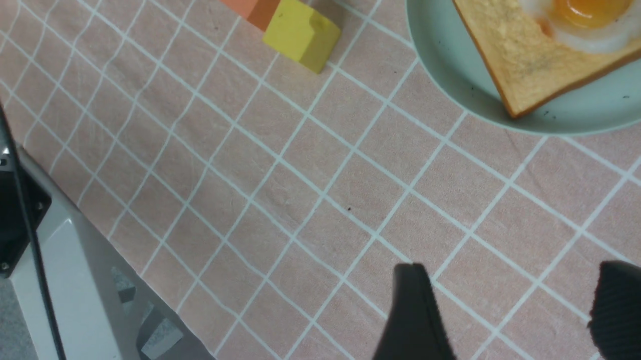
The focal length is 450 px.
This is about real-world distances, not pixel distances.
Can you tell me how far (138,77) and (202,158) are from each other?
0.10 metres

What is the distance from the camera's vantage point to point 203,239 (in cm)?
36.9

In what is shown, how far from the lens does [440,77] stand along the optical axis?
0.29 meters

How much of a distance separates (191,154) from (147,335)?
0.31 meters

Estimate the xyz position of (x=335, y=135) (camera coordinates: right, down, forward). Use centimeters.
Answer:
(0.4, -3.8, 32.9)

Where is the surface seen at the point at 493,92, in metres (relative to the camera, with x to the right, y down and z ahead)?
(0.103, -0.061, 0.288)

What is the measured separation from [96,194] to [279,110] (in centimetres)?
19.7

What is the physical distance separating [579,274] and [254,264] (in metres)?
0.22

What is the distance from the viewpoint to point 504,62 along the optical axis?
270 mm

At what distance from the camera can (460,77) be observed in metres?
0.29

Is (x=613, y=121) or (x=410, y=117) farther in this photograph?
(x=410, y=117)

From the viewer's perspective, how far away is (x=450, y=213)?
0.30 metres

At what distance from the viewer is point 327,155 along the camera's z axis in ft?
1.09

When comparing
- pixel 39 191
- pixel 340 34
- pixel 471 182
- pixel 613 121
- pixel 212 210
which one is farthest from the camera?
pixel 39 191

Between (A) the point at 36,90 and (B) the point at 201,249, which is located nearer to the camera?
(B) the point at 201,249

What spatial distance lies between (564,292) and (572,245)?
2.9cm

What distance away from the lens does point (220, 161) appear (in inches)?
14.41

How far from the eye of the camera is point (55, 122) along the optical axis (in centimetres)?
43.9

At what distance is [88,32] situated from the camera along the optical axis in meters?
0.43

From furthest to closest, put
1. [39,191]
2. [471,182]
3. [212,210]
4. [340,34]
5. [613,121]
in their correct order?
[39,191] → [212,210] → [340,34] → [471,182] → [613,121]

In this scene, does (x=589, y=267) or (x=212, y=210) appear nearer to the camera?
(x=589, y=267)

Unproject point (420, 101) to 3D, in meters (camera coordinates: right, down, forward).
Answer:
(0.061, -0.059, 0.307)

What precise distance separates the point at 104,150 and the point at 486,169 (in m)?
0.33
